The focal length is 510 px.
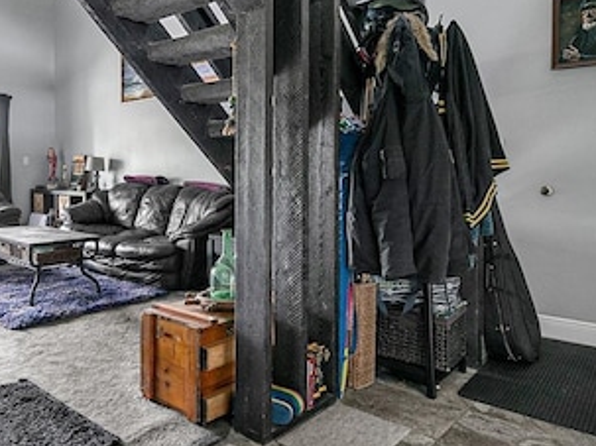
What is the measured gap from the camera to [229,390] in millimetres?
2347

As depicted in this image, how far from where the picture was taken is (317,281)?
2519 mm

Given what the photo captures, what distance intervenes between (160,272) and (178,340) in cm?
236

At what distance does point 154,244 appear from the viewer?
14.9 ft

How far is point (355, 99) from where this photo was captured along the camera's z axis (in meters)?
2.80

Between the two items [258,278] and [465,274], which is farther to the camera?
[465,274]

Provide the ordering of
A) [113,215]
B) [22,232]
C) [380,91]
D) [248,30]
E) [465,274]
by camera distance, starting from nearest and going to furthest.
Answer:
[248,30]
[380,91]
[465,274]
[22,232]
[113,215]

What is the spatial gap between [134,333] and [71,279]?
154 cm

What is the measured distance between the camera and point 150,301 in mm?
4115

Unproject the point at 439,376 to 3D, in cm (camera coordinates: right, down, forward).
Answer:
(69, 77, 297)

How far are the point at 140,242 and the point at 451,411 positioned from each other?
304 cm

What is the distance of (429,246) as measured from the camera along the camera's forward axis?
8.13ft

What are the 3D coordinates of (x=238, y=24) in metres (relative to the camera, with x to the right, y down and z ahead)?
(-0.26, -0.85, 2.06)

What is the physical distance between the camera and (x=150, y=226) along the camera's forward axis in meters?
5.38

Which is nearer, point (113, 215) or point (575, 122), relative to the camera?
point (575, 122)

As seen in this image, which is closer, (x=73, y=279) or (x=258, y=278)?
(x=258, y=278)

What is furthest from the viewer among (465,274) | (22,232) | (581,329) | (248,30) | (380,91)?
(22,232)

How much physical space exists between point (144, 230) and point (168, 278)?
995mm

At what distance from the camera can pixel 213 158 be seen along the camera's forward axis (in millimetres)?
3116

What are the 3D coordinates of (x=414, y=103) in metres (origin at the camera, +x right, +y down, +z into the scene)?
(0.51, -0.57, 2.44)

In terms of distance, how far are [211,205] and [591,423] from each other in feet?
10.8

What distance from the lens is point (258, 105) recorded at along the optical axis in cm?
204

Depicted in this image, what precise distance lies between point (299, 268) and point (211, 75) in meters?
3.86
